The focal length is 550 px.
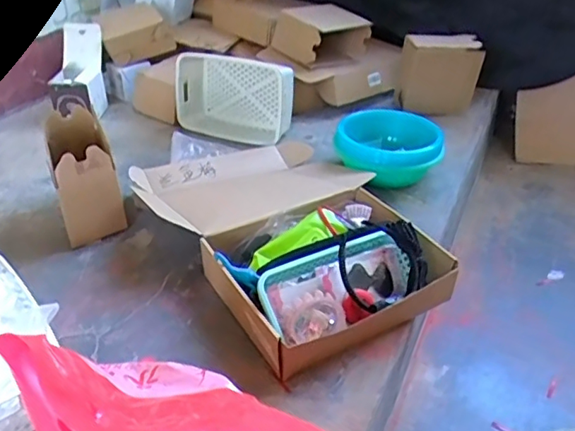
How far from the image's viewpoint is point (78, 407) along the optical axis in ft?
1.411

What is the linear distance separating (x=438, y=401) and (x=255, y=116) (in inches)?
34.43

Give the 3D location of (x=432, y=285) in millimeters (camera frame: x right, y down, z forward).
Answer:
(218, 105, 826)

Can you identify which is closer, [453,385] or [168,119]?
[453,385]

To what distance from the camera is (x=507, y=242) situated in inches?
56.30

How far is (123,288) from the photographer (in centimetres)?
93.5

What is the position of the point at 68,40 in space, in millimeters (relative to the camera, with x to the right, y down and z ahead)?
(-636, -507, 1591)

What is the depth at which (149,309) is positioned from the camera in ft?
2.906

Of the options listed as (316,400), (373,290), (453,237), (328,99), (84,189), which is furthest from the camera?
(328,99)

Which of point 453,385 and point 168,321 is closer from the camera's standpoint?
point 168,321

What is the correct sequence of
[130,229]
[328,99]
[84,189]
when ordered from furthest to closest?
1. [328,99]
2. [130,229]
3. [84,189]

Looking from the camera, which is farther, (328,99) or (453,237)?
(328,99)

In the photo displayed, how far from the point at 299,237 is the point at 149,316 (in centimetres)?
27.4

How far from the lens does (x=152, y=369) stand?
62.8 centimetres

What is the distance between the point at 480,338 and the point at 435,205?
28.7 centimetres

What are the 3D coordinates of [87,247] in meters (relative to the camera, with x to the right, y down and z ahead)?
(-0.373, 0.060, 1.022)

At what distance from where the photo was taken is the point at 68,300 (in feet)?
2.963

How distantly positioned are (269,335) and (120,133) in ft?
3.096

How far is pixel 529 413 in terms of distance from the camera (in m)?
0.950

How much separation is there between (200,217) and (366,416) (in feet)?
1.930

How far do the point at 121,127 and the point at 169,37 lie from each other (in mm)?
354

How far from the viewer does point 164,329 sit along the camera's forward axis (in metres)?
0.847

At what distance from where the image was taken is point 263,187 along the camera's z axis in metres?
1.237
